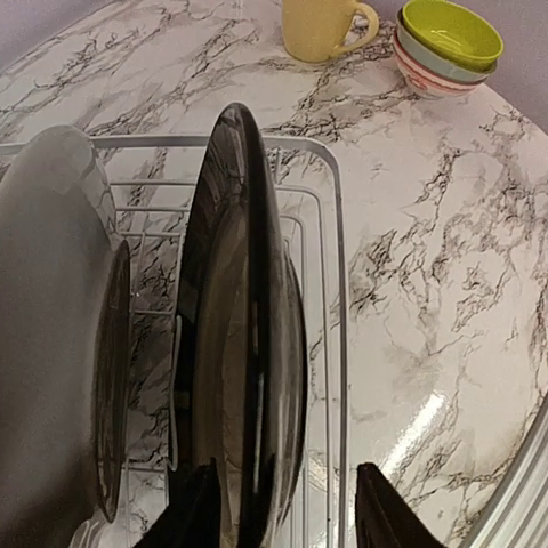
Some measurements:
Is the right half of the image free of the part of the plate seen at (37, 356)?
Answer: yes
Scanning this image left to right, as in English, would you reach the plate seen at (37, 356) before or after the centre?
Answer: before
